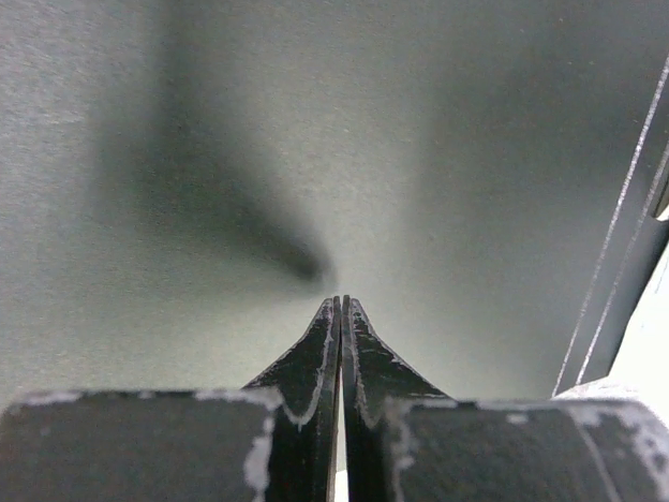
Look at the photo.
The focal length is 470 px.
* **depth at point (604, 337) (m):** 0.24
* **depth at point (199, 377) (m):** 0.16
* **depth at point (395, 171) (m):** 0.15
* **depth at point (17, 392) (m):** 0.14
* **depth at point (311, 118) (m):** 0.13
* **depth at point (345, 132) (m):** 0.13
